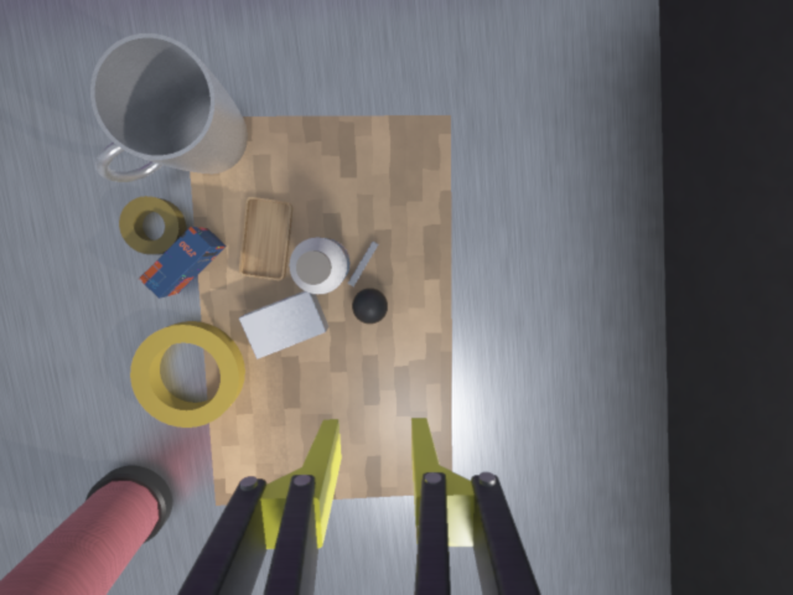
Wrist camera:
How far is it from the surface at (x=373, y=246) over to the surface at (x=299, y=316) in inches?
Around 4.4 inches
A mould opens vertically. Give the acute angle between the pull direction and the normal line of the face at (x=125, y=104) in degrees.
Around 88 degrees
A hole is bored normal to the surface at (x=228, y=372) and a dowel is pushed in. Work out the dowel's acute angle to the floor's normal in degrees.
Around 0 degrees
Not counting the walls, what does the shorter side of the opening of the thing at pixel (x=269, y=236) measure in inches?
Around 1.7 inches
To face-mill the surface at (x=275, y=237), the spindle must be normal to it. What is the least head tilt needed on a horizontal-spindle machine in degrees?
Around 90 degrees
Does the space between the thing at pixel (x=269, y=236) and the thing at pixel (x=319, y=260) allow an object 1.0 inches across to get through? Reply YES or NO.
NO
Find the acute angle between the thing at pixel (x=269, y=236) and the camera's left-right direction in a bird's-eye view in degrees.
Around 82 degrees
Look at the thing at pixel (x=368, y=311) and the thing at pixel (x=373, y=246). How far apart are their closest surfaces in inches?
Around 0.3 inches
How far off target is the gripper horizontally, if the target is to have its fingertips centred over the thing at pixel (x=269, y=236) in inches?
Around 5.5 inches
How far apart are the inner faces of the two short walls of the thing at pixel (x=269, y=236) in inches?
Around 3.2 inches
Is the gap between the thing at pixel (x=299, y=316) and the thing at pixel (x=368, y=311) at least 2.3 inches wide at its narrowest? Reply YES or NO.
NO
